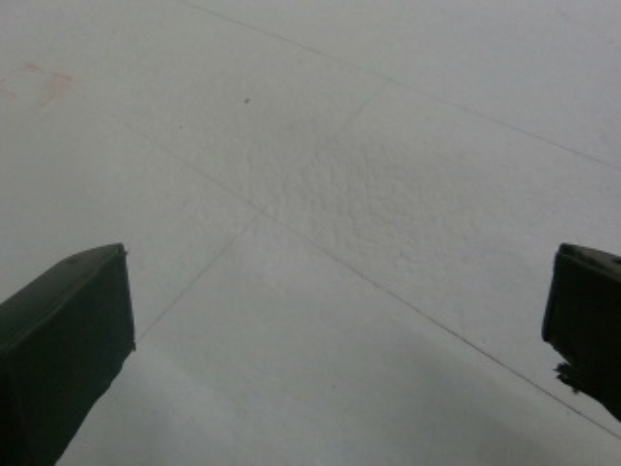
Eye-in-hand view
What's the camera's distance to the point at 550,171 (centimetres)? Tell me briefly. From where the picture was taken, the point at 550,171 is about 16.9 centimetres away.
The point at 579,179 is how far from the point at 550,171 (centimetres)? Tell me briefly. A string stretched from the point at 550,171 to the point at 579,179 would measure 1.1 centimetres.
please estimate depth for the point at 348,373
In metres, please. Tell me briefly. The distance from the camera to the point at 348,373 is 0.136 metres.
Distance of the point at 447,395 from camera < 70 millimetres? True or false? false
